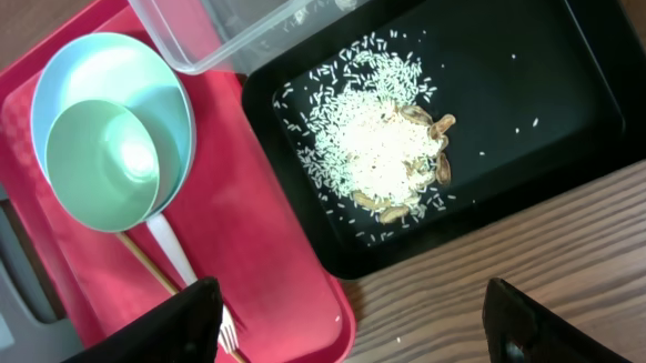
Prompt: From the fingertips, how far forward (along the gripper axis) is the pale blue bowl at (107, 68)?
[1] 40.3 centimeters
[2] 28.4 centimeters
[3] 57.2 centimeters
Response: 2

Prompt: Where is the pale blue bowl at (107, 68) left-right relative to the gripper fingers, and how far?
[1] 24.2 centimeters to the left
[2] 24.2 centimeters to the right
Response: 1

